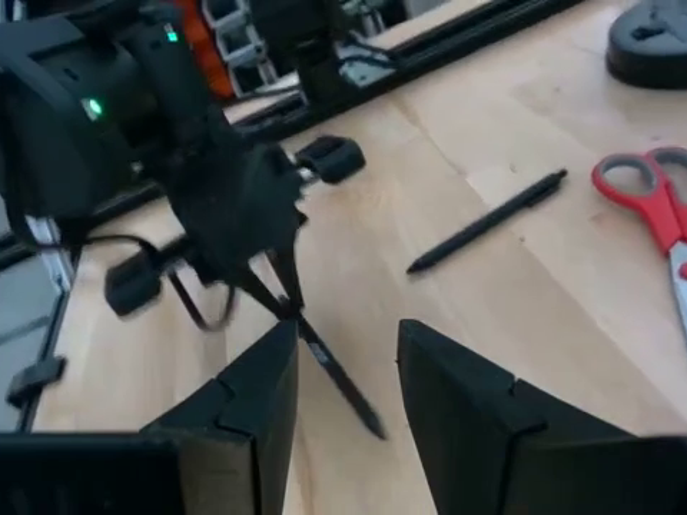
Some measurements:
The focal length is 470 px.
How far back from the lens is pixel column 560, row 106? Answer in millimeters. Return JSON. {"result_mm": 439}
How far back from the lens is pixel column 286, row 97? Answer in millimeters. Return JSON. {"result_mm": 600}
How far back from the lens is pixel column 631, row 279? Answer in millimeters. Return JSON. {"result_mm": 297}
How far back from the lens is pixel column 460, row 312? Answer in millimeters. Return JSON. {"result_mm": 317}
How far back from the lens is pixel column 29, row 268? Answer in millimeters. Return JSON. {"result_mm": 552}
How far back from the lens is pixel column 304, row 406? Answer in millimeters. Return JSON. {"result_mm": 301}
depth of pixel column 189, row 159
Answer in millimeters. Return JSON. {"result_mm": 249}
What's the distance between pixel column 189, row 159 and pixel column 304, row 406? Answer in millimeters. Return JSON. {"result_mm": 171}
